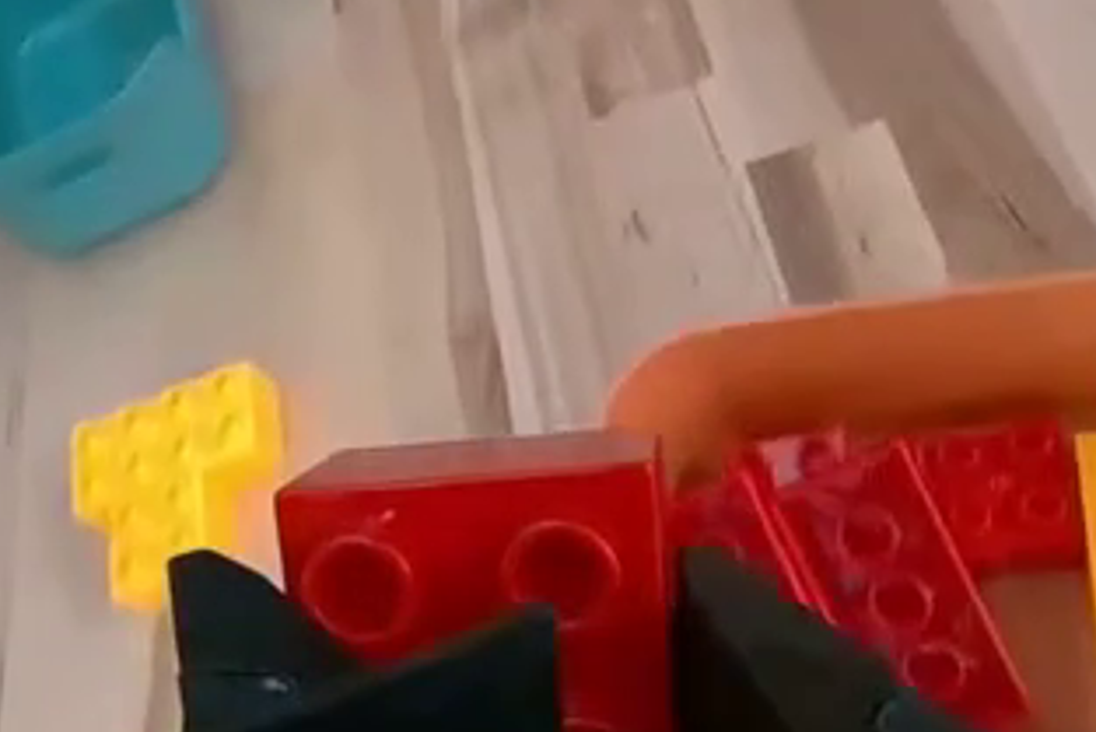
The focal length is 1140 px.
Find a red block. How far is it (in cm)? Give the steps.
Position in the image: (999, 467)
Edge pixels: (989, 429), (1013, 570)
Apparent size = sqrt((1013 - 989)**2 + (570 - 429)**2) = 143 px
Actual size ~ 3.4 cm
Distance = focal length * actual size / apparent size = 1140 * 3.4 / 143 = 27.1 cm
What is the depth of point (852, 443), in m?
0.28
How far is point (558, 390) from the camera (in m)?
0.34
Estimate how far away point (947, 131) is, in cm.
33.9
